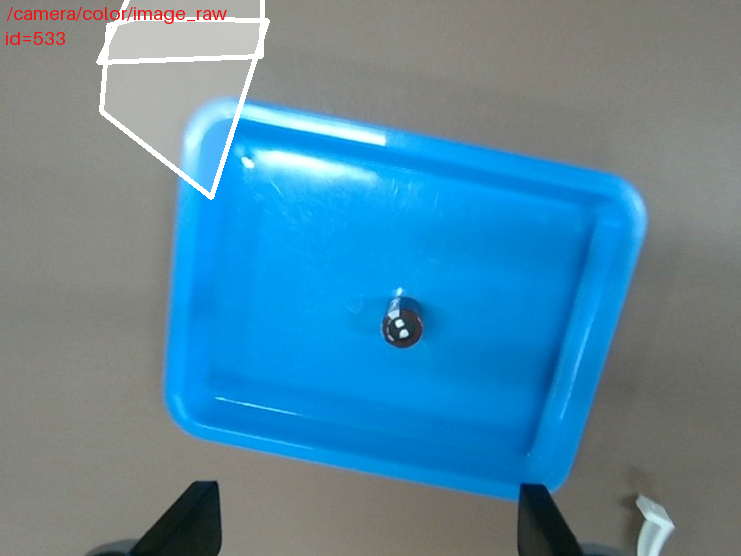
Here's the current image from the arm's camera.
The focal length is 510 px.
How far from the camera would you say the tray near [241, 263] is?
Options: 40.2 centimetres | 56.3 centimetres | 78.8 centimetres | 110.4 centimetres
40.2 centimetres
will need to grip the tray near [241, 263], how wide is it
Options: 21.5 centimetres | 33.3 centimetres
33.3 centimetres
